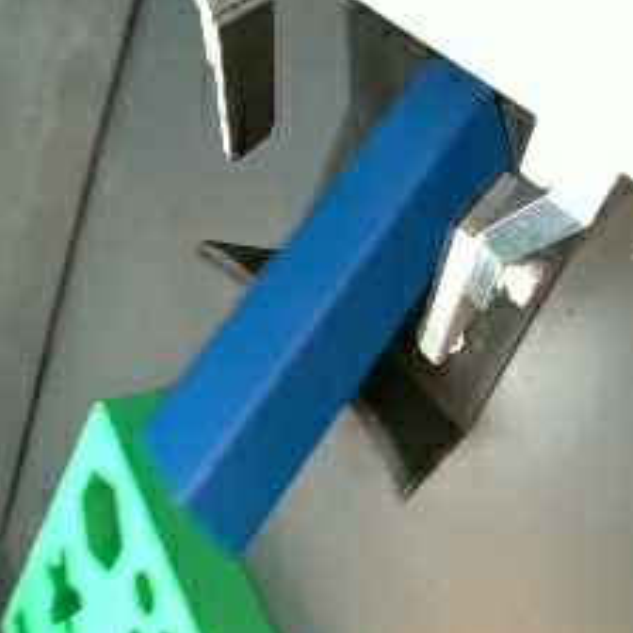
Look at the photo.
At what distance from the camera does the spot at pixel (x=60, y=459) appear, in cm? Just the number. 41.7
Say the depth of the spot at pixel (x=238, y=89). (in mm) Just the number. 150
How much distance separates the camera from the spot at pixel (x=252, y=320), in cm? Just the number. 14.6
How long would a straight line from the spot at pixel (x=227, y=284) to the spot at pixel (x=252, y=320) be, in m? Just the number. 0.155
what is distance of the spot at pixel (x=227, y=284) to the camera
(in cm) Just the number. 29.4
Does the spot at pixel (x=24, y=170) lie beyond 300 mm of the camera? yes
